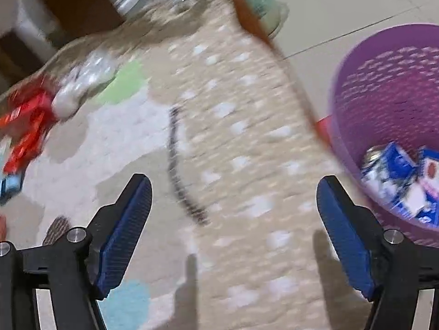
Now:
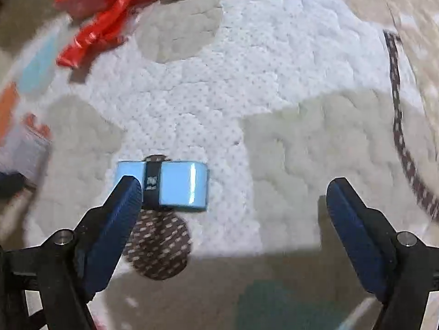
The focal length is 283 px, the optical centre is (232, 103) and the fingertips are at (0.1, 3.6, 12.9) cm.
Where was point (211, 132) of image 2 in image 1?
[83, 196]
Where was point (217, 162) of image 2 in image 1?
[86, 212]
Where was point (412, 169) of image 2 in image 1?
[183, 193]
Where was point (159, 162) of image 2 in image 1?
[60, 220]
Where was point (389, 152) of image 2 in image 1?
[167, 186]
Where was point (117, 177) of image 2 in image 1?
[43, 236]
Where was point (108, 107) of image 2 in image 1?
[35, 195]
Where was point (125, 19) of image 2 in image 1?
[40, 136]
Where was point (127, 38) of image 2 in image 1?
[42, 149]
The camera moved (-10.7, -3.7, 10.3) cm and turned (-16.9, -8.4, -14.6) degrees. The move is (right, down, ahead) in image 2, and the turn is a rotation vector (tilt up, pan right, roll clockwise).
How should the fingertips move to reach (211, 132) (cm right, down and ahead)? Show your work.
Match in image 1: (83, 196)
Lens distortion: too large to triangulate
Depth ≈ 17.1 cm
Right of the camera = (x − centre x) × depth / focal length = (211 − 232) × 17.1 / 283 = -1.3 cm
Down from the camera = (y − centre y) × depth / focal length = (132 − 103) × 17.1 / 283 = 1.8 cm
From the fingertips = (right, down, depth) − fingertips = (-1.3, 1.8, 17.1) − (0.1, 3.6, 12.9) = (-1.4, -1.8, 4.2) cm
Between the fingers? no
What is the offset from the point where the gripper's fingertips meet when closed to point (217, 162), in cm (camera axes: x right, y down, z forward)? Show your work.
Match in image 1: (86, 212)
Lens distortion: too large to triangulate
Depth ≈ 16.0 cm
Right of the camera = (x − centre x) × depth / focal length = (217 − 232) × 16.0 / 283 = -0.8 cm
Down from the camera = (y − centre y) × depth / focal length = (162 − 103) × 16.0 / 283 = 3.3 cm
From the fingertips = (right, down, depth) − fingertips = (-0.8, 3.3, 16.0) − (0.1, 3.6, 12.9) = (-0.9, -0.3, 3.1) cm
Between the fingers? no
